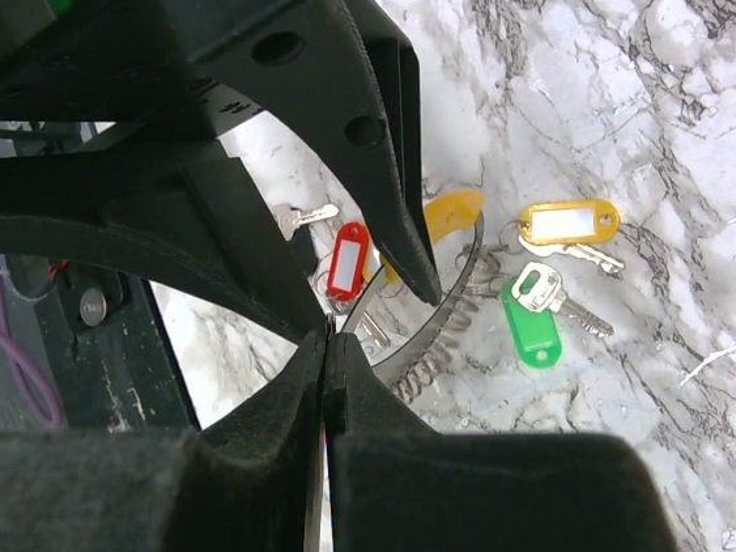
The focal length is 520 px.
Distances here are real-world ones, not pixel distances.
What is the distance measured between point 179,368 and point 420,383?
185 mm

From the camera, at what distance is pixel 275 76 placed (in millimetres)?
79

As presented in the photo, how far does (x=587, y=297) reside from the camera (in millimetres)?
265

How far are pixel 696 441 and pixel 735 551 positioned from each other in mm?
50

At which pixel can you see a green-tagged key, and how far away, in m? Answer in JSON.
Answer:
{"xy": [532, 330], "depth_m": 0.269}

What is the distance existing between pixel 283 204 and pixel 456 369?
0.503 feet

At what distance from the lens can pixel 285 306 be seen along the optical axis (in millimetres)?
160

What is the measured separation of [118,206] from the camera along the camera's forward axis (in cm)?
11.1

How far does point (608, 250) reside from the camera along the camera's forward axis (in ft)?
0.857

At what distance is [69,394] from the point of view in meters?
0.419

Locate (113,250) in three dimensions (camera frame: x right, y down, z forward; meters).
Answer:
(-0.058, -0.006, 0.116)

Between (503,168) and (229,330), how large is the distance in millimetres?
210

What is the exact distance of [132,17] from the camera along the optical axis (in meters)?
0.074

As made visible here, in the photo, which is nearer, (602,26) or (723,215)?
(723,215)

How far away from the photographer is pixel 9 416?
45.5 centimetres

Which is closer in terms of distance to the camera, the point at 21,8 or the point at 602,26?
the point at 21,8

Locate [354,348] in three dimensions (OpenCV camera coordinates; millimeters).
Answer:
(-3, 18, 125)

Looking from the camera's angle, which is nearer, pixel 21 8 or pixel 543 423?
pixel 21 8

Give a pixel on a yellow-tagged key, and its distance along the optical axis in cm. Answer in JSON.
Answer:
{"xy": [568, 221], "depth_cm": 26.3}
